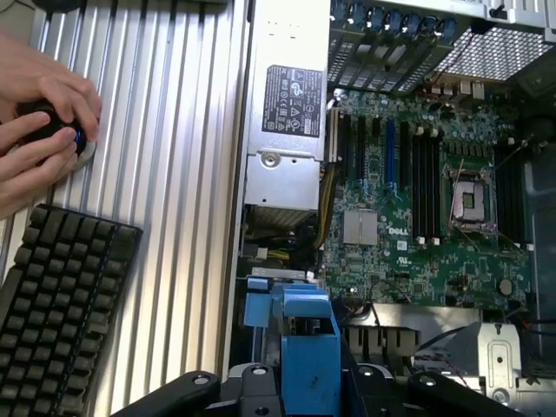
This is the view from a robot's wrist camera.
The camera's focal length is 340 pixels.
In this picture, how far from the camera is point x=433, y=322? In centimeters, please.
About 44.1 cm.
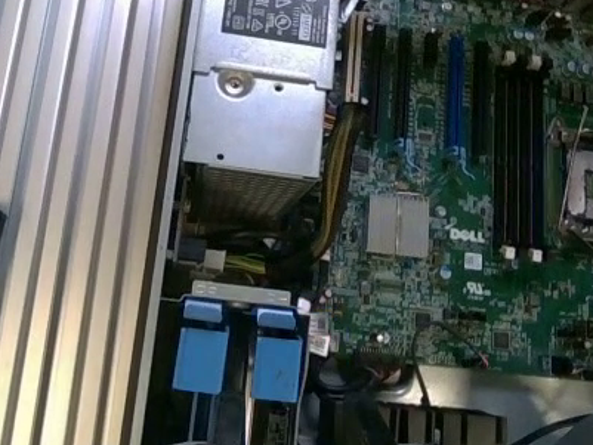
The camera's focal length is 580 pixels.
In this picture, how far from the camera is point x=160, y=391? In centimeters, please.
About 26.1 cm.
